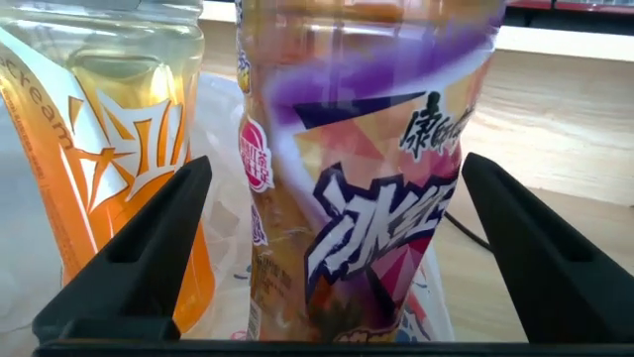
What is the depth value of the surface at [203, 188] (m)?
Looks like 0.113 m.
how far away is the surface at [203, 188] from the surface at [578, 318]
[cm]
Looks like 10.9 cm.
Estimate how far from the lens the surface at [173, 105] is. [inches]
Looks like 4.4 in.
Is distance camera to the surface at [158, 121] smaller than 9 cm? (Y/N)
N.
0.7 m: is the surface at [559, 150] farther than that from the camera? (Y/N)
N.
